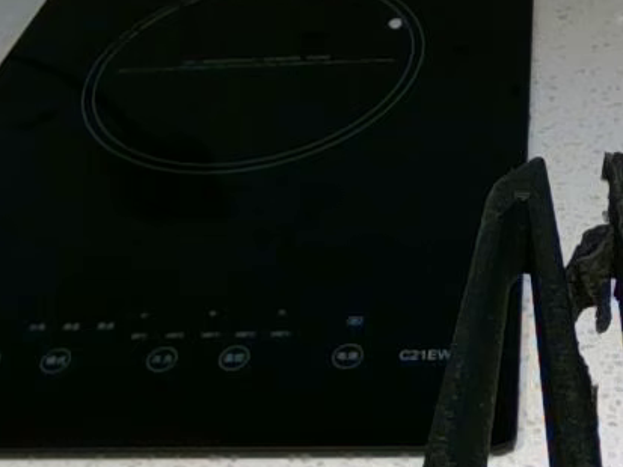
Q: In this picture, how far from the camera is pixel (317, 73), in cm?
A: 55.1 centimetres
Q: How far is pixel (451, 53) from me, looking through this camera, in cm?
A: 54.2 centimetres
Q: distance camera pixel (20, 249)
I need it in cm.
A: 49.3 centimetres
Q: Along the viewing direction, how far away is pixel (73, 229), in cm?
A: 49.6 centimetres
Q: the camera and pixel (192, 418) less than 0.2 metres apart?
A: No
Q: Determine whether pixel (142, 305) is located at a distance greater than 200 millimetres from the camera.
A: Yes
